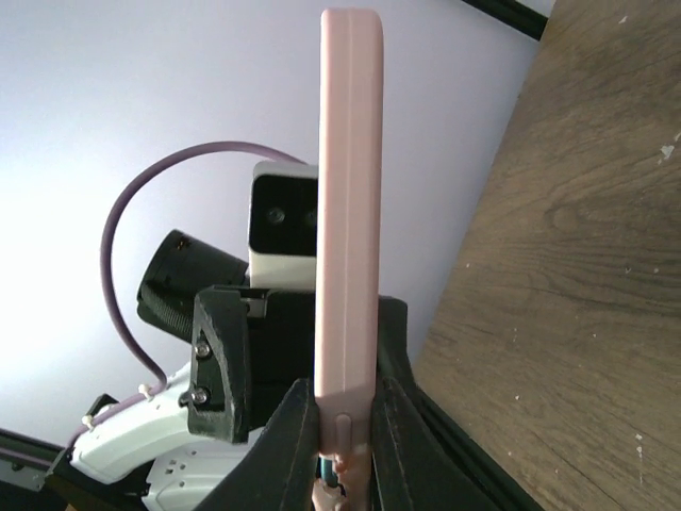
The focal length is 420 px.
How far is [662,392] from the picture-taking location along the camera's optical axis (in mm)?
288

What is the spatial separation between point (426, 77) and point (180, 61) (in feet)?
1.41

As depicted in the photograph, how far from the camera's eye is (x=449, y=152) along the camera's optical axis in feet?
2.51

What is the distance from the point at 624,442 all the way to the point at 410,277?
0.47 metres

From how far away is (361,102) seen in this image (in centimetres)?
7.4

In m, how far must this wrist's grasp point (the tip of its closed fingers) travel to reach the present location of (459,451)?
0.45

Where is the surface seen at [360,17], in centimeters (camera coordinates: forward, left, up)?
(7.4, -0.4, 4.3)

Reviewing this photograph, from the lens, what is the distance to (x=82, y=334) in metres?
0.69

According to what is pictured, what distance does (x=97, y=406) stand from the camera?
1.442 feet

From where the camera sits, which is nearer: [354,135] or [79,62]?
[354,135]

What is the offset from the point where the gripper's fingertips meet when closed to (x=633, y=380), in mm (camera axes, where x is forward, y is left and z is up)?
(217, -223, -61)

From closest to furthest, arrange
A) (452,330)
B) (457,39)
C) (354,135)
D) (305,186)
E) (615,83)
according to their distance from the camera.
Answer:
(354,135) < (305,186) < (615,83) < (452,330) < (457,39)

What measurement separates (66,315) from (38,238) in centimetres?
13.3

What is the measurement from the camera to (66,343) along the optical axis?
68.4 centimetres

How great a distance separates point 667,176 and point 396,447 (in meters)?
0.41

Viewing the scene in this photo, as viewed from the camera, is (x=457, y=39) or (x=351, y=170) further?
(x=457, y=39)

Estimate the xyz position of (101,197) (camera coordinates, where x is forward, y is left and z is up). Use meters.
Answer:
(0.682, 0.392, 0.096)

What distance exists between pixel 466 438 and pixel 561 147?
380mm

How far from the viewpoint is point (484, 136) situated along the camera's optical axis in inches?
30.50

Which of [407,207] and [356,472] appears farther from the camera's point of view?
[407,207]

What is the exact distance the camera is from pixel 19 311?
26.43 inches

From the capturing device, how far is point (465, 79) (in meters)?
0.77

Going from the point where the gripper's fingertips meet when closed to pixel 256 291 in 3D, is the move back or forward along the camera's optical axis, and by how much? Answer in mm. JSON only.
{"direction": "forward", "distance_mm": 110}

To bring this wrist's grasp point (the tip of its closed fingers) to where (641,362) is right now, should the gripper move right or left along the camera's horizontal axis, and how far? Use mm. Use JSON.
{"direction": "right", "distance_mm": 228}

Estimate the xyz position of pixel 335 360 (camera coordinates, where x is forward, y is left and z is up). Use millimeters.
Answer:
(77, 1, -19)

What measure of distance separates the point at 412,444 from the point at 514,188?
1.987 ft

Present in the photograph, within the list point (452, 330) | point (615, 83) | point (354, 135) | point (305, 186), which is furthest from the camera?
point (452, 330)
